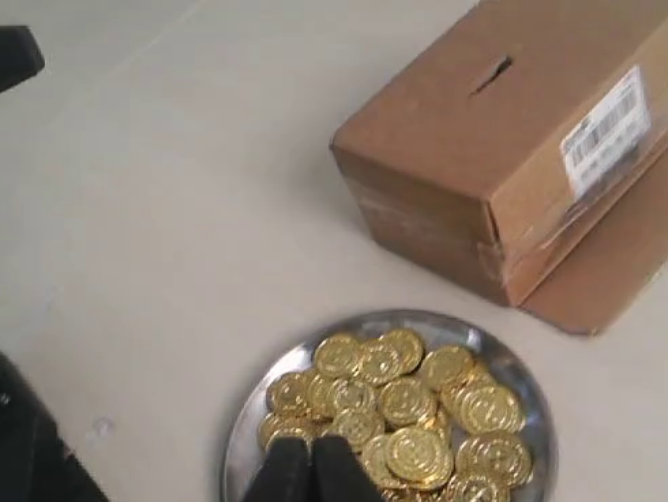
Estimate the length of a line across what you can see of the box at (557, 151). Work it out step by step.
Real size: about 20.8 cm
Endpoints: (442, 36), (665, 259)
Apparent size = sqrt((665 - 442)^2 + (259 - 36)^2) = 315 px
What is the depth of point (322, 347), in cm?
45.8
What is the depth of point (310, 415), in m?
0.437
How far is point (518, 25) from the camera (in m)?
0.450
